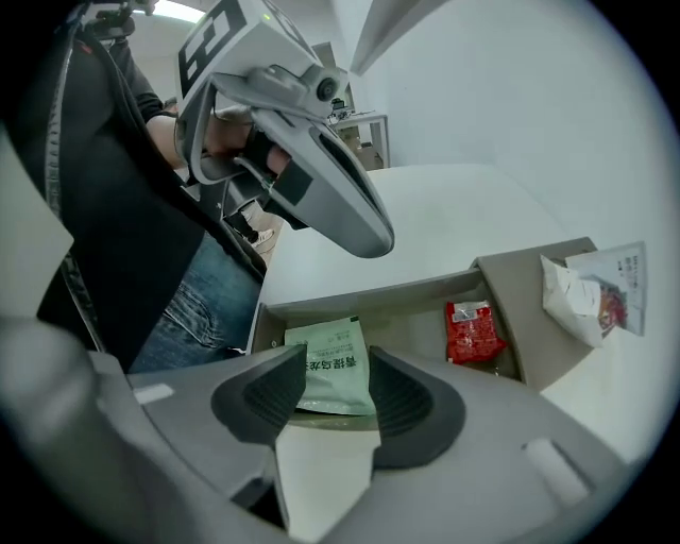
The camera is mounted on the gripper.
The point at (422,242) lies at roughly 22.1 cm from the camera.
Weighing the point at (456,298) against the point at (387,154) for camera distance, the nearer is the point at (456,298).
The z-distance from the camera to the point at (211,226) is 17.2 cm.
The z-distance from the camera to the point at (282,318) is 17.8 cm.
